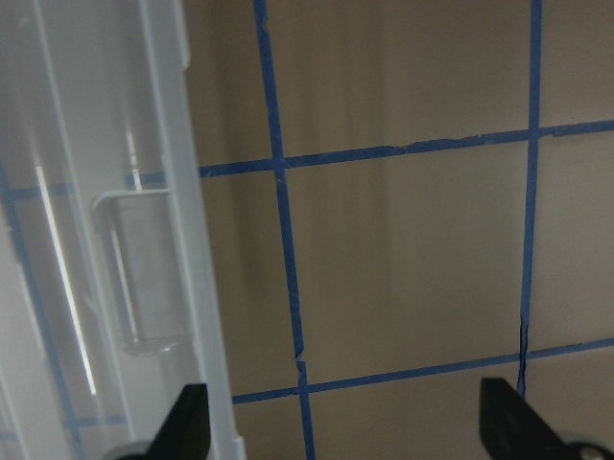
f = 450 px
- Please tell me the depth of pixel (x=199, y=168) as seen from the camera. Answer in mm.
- around 400 millimeters
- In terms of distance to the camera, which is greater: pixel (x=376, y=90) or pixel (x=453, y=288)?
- pixel (x=453, y=288)
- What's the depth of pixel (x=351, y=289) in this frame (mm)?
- around 450 millimeters
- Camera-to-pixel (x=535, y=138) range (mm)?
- around 422 millimeters
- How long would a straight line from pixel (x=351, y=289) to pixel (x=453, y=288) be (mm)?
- around 107 millimeters
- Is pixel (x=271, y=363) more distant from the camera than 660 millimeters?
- no
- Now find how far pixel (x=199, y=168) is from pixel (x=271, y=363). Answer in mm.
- around 215 millimeters
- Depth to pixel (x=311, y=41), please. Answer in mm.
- around 378 millimeters
